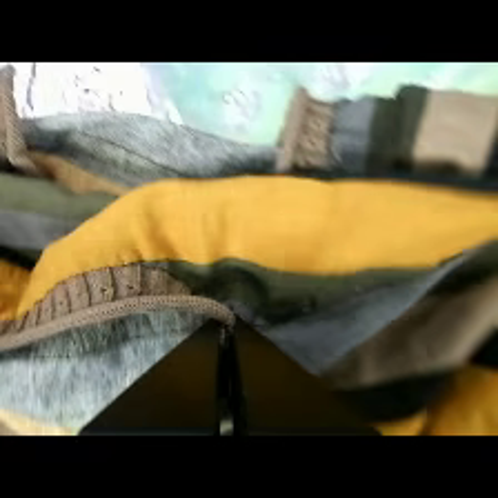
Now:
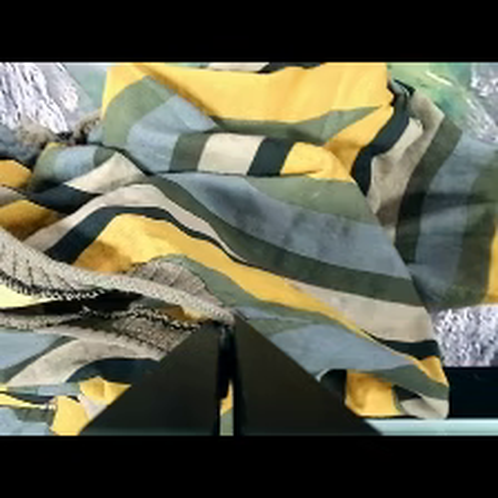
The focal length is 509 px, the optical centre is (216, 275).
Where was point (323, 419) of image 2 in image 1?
on the gripper
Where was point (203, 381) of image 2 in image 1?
on the gripper
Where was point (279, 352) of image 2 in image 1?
on the gripper
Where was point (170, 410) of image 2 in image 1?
on the gripper
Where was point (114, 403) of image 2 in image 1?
on the gripper
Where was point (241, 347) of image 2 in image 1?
on the gripper
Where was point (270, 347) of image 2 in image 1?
on the gripper
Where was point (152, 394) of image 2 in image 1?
on the gripper
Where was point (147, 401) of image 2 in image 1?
on the gripper
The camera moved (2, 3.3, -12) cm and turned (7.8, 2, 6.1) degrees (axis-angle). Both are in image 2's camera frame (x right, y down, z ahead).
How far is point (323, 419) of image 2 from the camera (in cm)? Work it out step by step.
In image 1: it moves with the camera, so can't triangulate
Depth ≈ 10.0 cm
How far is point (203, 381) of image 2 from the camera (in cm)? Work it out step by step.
In image 1: it moves with the camera, so can't triangulate
Depth ≈ 11.7 cm
